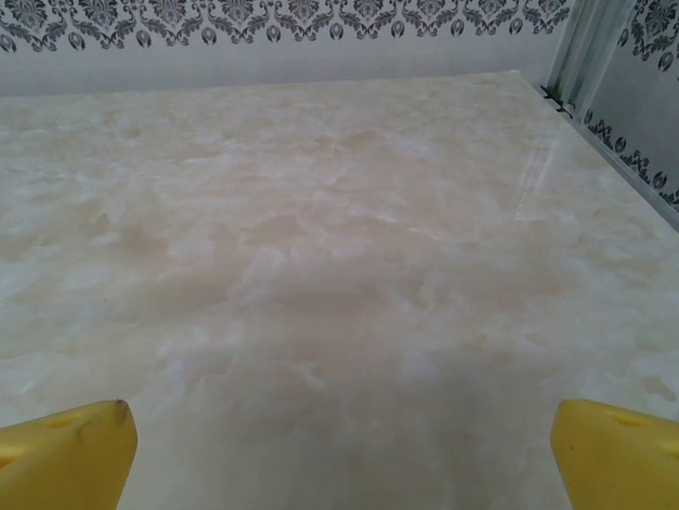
Range to the spot at (132, 388), in centimeters?
Answer: 19.2
Compute the norm of the vector from the spot at (538, 480) to the spot at (132, 388). Use centimeters.
Answer: 17.6
So how far away from us is the spot at (192, 484) in this picture, in centimeters?
Answer: 16.3
The spot at (47, 409) or the spot at (183, 63), which one's closer?
Answer: spot at (47, 409)
What depth does the camera see the spot at (538, 480) at, in centimeters?
Answer: 16.3
Camera-to-spot at (151, 436) range, in centimeters?
Answer: 17.6
What depth does the camera see the spot at (471, 446) at, in centimeters?
Answer: 17.3
